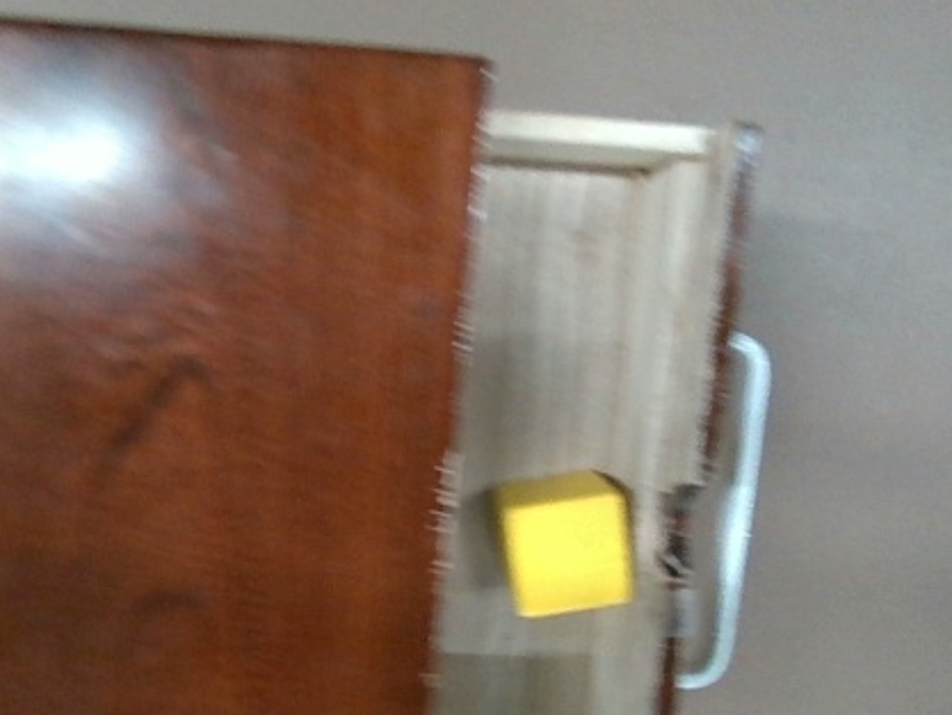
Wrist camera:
Relative to the camera, the yellow block at column 567, row 521 sits at a depth of 38.5 cm.
Measured across, the yellow block at column 567, row 521 comes to 5.5 cm.
The handle at column 749, row 357 and the yellow block at column 567, row 521 sit about 21.7 cm from each other.
